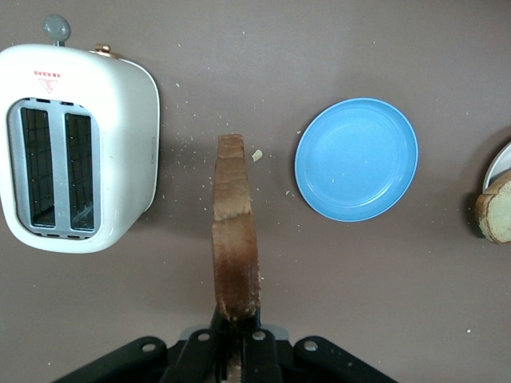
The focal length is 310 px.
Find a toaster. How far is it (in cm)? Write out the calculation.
Pixel: (81, 109)
Edges: (79, 49), (79, 252)
Size in the image = 252 − 49 = 203 px
Actual size ≈ 21.4 cm
Depth = focal length × actual size / size in the image = 310 × 21.4 / 203 = 32.7 cm
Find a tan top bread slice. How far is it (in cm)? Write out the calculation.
Pixel: (235, 242)
Edges: (212, 229), (254, 226)
Size in the image = √((254 − 212)² + (229 − 226)²) = 42 px
Actual size ≈ 1.8 cm
Depth = focal length × actual size / size in the image = 310 × 1.8 / 42 = 13.3 cm
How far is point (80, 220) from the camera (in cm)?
36.3
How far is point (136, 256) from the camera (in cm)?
53.4
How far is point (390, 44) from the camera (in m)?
0.459
